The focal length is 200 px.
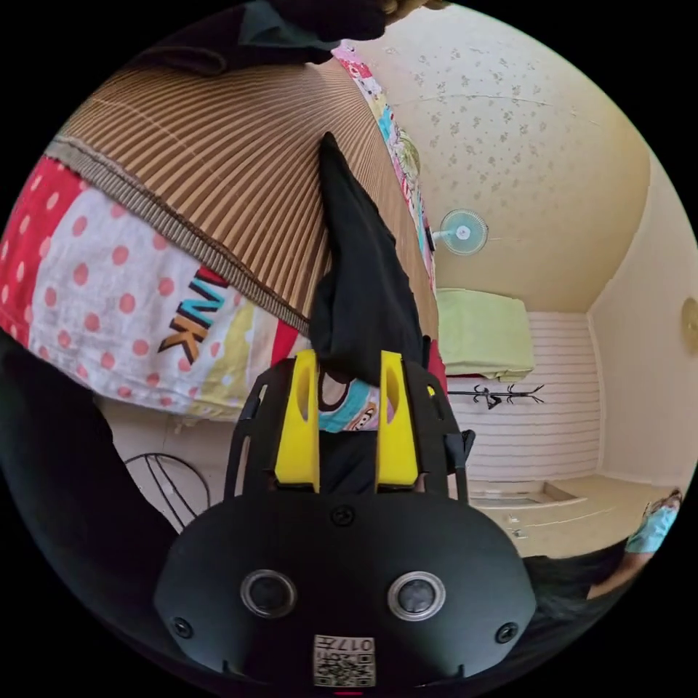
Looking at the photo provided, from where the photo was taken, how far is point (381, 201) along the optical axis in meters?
0.39

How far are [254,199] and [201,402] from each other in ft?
0.45

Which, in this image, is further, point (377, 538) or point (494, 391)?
point (494, 391)

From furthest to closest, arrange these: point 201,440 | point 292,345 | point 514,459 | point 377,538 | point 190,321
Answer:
point 514,459
point 201,440
point 292,345
point 190,321
point 377,538

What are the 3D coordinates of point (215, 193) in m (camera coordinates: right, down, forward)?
(-0.077, -0.091, 0.077)

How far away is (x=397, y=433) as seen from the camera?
0.247ft

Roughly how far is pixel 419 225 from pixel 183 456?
1564mm

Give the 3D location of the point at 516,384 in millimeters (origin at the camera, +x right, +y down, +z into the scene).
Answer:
(1948, 345, 1956)

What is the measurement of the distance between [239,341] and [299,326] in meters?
0.05

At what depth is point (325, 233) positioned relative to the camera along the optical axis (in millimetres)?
186

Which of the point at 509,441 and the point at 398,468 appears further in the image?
the point at 509,441

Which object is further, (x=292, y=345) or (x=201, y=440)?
(x=201, y=440)

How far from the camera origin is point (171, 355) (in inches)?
3.23

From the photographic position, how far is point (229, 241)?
93mm

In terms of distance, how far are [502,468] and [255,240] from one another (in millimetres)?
2834

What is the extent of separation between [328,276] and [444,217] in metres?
1.56

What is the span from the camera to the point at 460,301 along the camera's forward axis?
6.876ft

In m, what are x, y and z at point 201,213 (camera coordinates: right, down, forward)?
(-0.078, -0.073, 0.073)

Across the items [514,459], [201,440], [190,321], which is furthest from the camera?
[514,459]

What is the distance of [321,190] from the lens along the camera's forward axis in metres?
0.17

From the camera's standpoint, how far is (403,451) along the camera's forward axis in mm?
69

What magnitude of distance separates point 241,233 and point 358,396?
0.22 m

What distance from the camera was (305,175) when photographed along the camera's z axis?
0.15 metres
